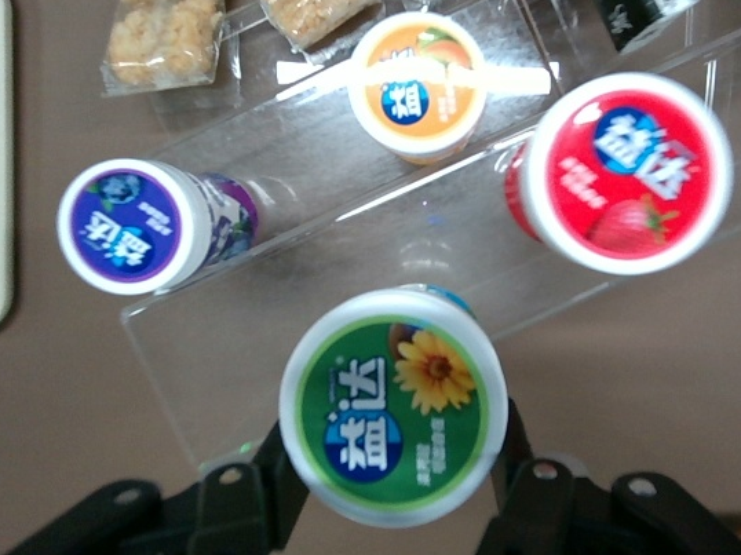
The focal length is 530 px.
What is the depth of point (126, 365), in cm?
38.7
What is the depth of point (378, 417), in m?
0.12
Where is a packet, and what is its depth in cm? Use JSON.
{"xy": [163, 47], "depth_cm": 31.9}
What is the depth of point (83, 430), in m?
0.39
